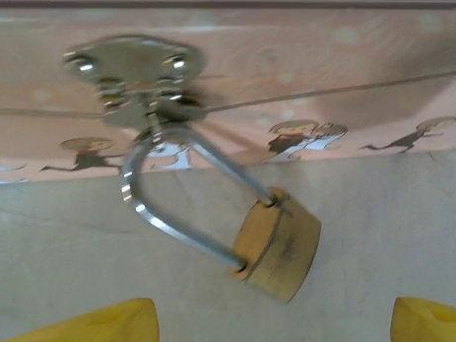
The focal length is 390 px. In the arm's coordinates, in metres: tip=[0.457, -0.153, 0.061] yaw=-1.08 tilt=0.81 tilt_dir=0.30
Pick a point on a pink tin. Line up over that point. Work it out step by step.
Pink tin: pixel (375, 65)
Where the gripper would land: (250, 317)
Offset right in the image ≈ 0.016 m
Offset up in the image ≈ 0.051 m
Image right, in the arm's axes = (cos(yaw), sin(yaw)) = (cos(-1.08), sin(-1.08)) = (0.471, -0.882)
Image up, in the arm's axes = (-sin(yaw), cos(yaw)) = (0.882, 0.471)
Move = offset right * image right + offset up * image up = 0.016 * (0.471, -0.882) + 0.051 * (0.882, 0.471) = (0.053, 0.010) m
Goal = tip + move = (0.457, -0.153) + (0.053, 0.010) = (0.510, -0.143) m
Length of the move = sqrt(0.053^2 + 0.010^2) = 0.054 m
Already lined up (within 0.02 m)? 0.054 >= 0.02, so no
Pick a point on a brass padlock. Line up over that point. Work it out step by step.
Brass padlock: pixel (282, 251)
Where the gripper would land: (250, 317)
Offset right in the image ≈ 0.006 m
Offset up in the image ≈ 0.020 m
Image right, in the arm's axes = (cos(yaw), sin(yaw)) = (cos(-1.08), sin(-1.08)) = (0.471, -0.882)
Image up, in the arm's axes = (-sin(yaw), cos(yaw)) = (0.882, 0.471)
Move = offset right * image right + offset up * image up = 0.006 * (0.471, -0.882) + 0.020 * (0.882, 0.471) = (0.020, 0.004) m
Goal = tip + move = (0.457, -0.153) + (0.020, 0.004) = (0.477, -0.149) m
Length of the move = sqrt(0.020^2 + 0.004^2) = 0.02040 m
Already lined up (within 0.02 m)? 0.02040 >= 0.02, so no
